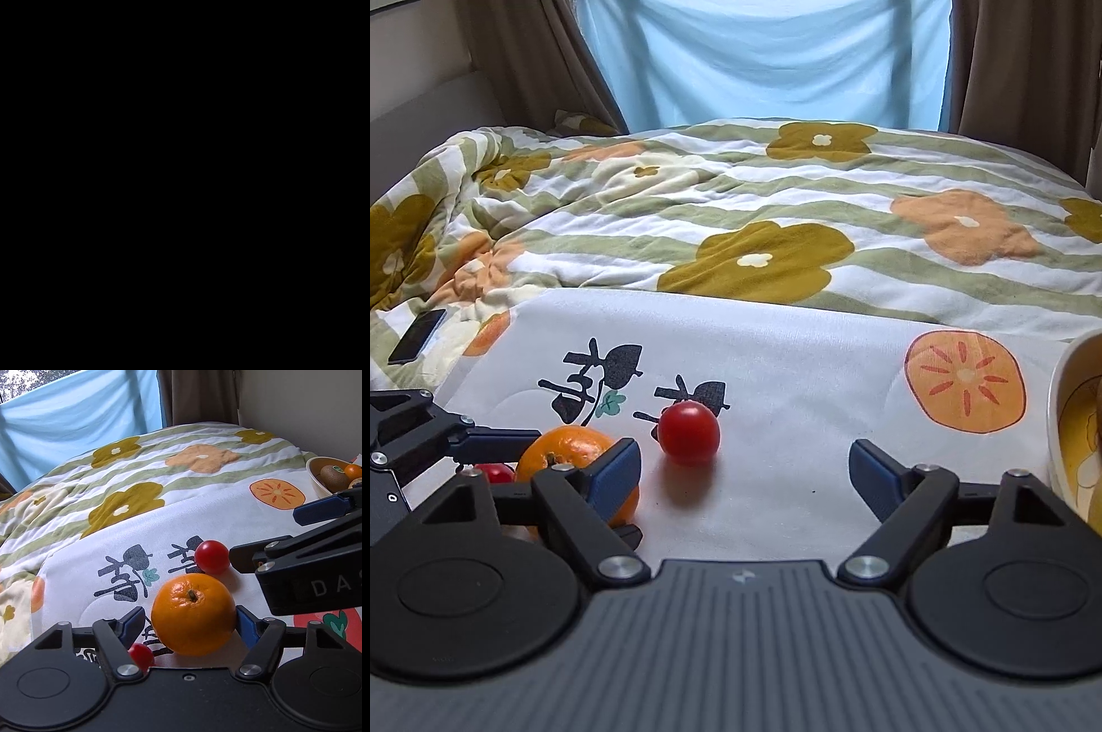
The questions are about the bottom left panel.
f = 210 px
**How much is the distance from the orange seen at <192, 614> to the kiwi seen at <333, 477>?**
29.6 cm

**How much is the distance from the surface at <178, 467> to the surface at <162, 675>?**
75.0 cm

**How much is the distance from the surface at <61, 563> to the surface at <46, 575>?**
2.5 cm

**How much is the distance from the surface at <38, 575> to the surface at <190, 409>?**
139.3 cm

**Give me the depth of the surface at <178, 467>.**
72.2 cm

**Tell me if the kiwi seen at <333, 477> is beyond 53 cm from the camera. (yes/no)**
No

